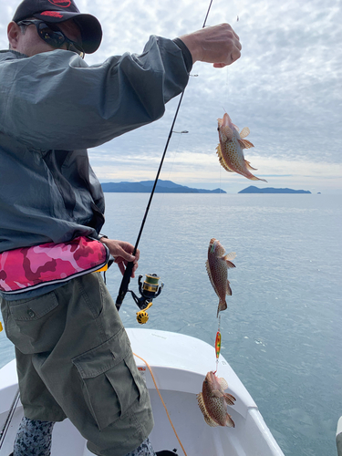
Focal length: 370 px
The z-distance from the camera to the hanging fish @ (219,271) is 36.5 inches.
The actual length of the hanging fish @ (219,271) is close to 7.0 inches.
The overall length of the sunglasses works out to 5.6 inches.
